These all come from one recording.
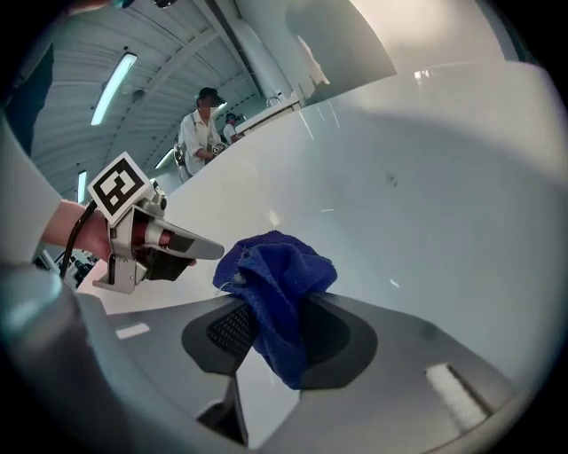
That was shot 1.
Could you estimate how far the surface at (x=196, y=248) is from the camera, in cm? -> 16
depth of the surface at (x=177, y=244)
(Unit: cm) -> 14
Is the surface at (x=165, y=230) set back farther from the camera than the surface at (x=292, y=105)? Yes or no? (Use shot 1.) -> no
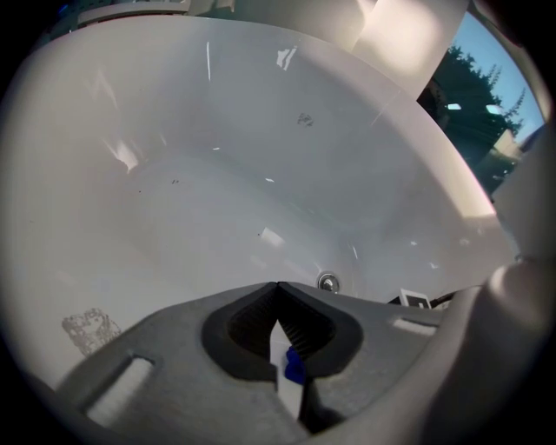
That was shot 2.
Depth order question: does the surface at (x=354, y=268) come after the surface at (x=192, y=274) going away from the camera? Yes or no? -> yes
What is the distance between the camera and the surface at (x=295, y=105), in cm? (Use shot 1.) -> 76
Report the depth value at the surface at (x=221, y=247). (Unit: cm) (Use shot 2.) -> 31
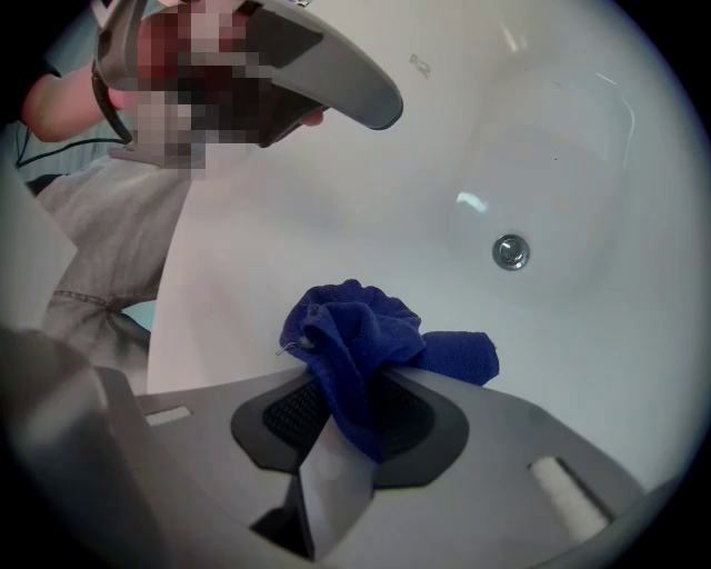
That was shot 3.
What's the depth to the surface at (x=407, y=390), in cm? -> 7
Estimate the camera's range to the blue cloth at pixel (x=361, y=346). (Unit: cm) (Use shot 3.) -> 10
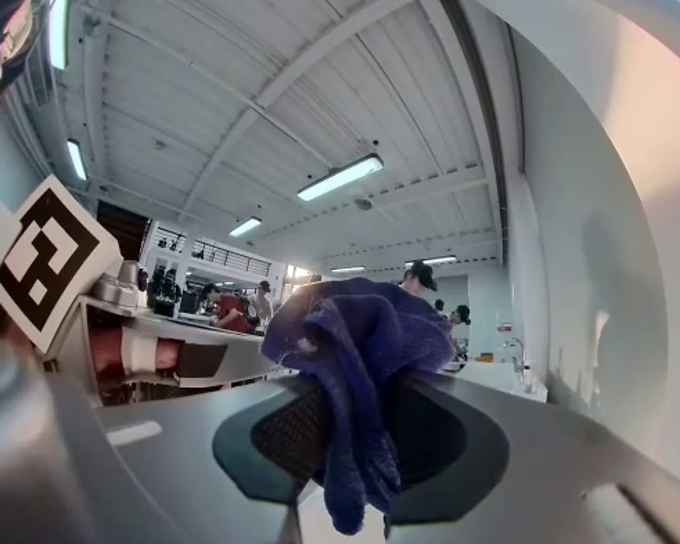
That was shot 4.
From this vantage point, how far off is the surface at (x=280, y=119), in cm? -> 184
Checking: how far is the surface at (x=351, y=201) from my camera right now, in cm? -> 315
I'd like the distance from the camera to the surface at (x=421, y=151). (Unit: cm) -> 197
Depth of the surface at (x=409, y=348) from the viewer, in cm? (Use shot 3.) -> 10
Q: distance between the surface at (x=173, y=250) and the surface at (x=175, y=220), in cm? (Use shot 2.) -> 8
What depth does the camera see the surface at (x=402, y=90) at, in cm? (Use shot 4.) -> 138
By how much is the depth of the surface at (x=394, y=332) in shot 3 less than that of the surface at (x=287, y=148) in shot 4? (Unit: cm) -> 214
